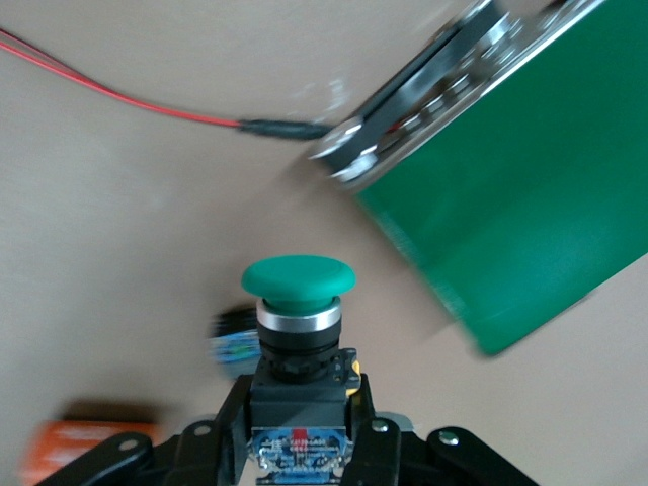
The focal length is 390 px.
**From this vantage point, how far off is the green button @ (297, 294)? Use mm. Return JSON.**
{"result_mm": 125}

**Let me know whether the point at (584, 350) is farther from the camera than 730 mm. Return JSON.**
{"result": false}

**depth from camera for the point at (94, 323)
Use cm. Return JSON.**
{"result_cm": 27.9}

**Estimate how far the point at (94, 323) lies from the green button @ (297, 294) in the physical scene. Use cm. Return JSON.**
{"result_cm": 22.3}

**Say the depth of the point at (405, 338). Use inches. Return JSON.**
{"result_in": 12.9}

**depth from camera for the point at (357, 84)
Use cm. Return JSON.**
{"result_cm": 23.9}

